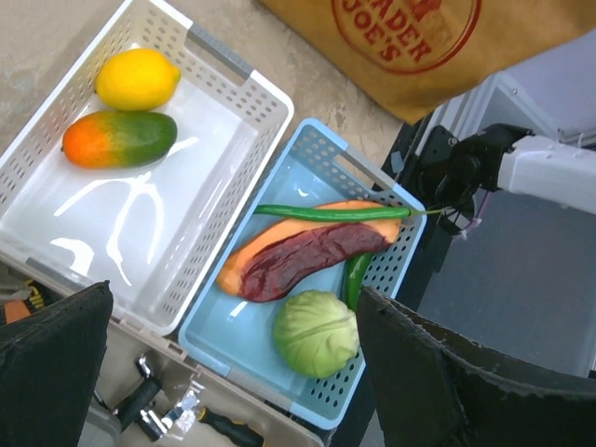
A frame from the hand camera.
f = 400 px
**Question:** If I rotate the picture 90 degrees clockwise, is the gripper below or above the green cabbage?
**Answer:** above

**Question:** After a horizontal flip of this photo, the gripper would be on which side of the green cabbage: left or right?
**Answer:** right

